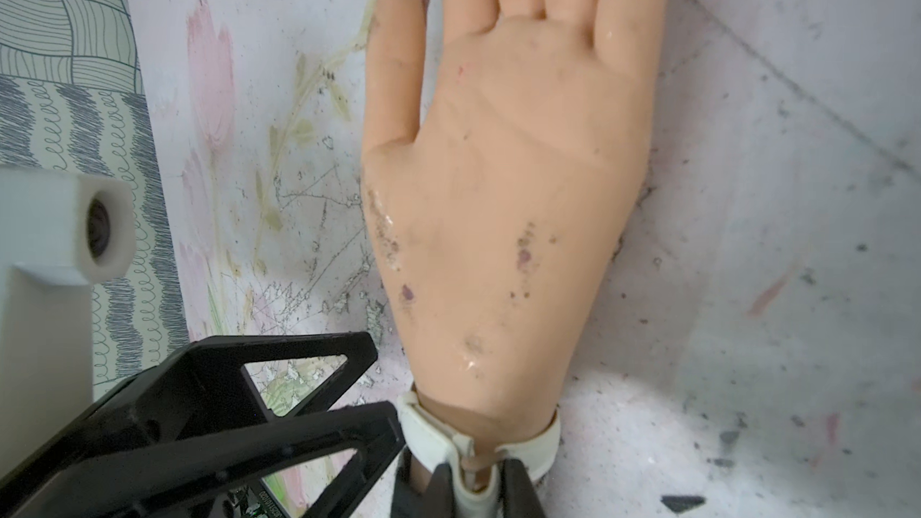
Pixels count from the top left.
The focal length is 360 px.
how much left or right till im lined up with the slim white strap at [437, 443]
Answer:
10 millimetres left
